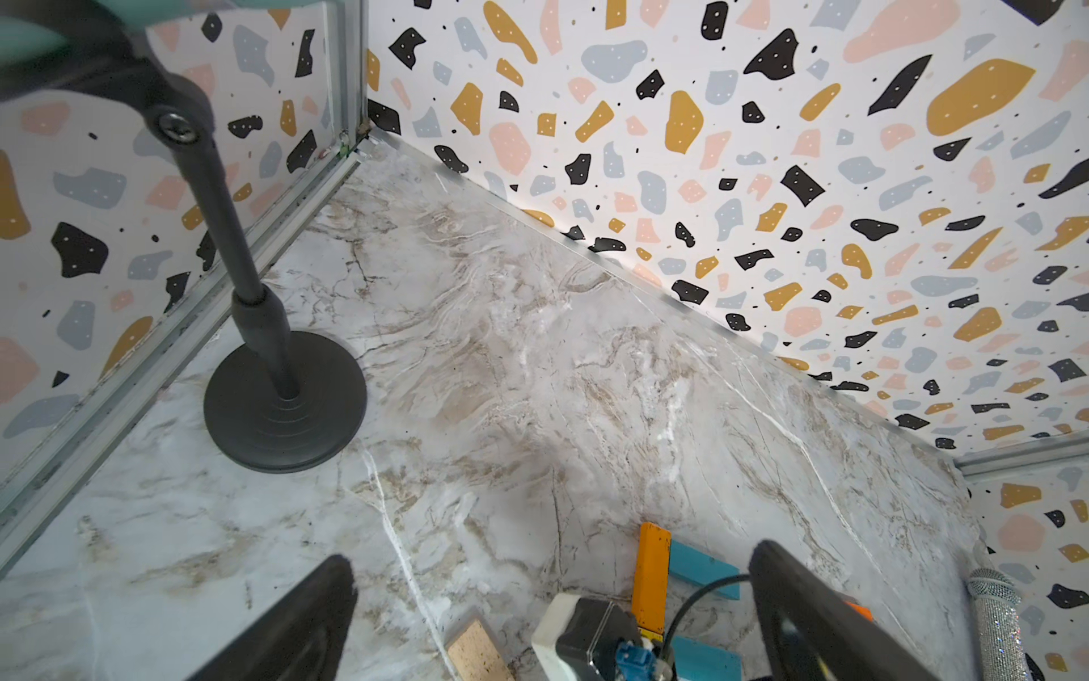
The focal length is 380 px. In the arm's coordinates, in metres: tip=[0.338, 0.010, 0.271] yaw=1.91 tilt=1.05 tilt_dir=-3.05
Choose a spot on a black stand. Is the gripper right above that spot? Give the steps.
Black stand: at (285, 406)
Where the gripper would land: (408, 587)
Error right in the image ≈ -0.117 m
Error up in the image ≈ 0.117 m
Image right, in the arm's axes = (cos(yaw), sin(yaw)) = (cos(1.91), sin(1.91)) = (-0.333, 0.943)
Image up, in the arm's axes = (-sin(yaw), cos(yaw)) = (-0.943, -0.333)
Move = error right · image right + error up · image up = -0.117 · (-0.333, 0.943) + 0.117 · (-0.943, -0.333) = (-0.071, -0.149) m
New position = tip + move = (0.338, 0.010) + (-0.071, -0.149) = (0.267, -0.139) m
Distance to move = √((-0.071)² + (-0.149)²) = 0.165 m
Lined up (within 0.02 m)? 0.165 ≥ 0.02, so no
